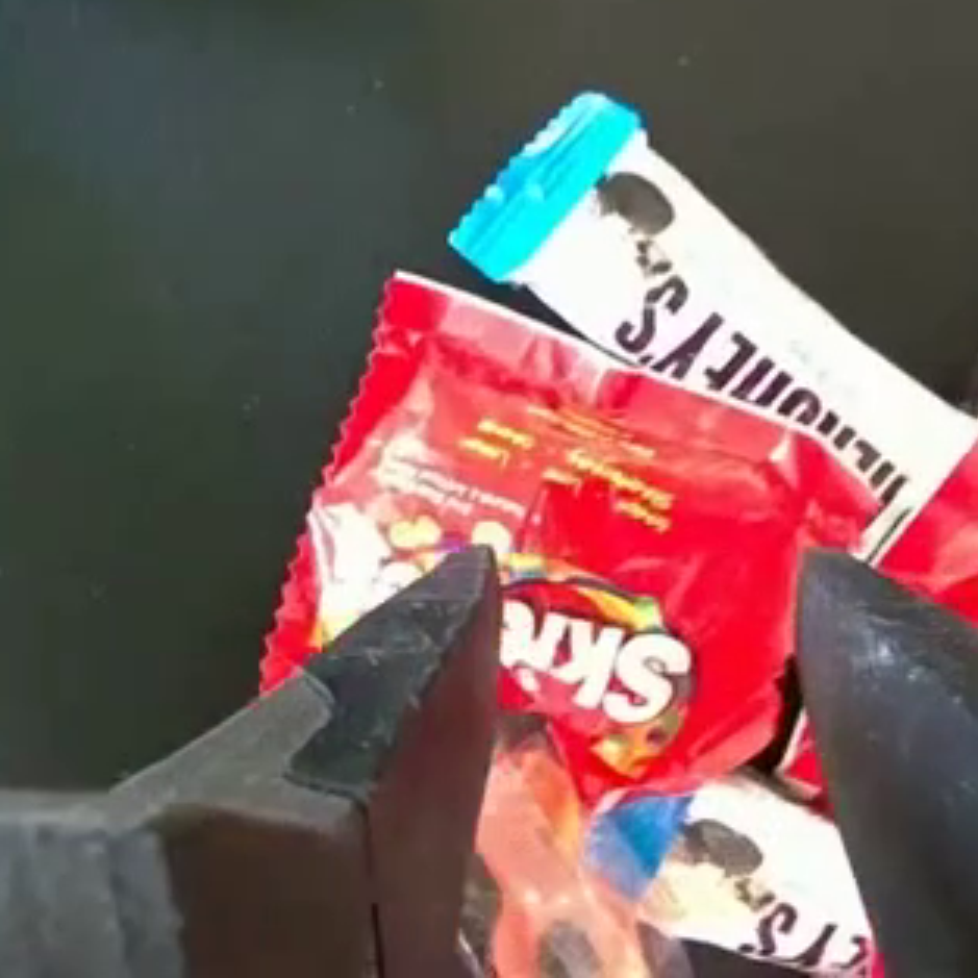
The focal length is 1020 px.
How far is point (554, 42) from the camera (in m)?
0.164
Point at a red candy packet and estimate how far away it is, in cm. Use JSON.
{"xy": [645, 498], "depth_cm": 15.1}
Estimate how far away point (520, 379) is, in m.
0.157
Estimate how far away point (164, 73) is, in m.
0.161
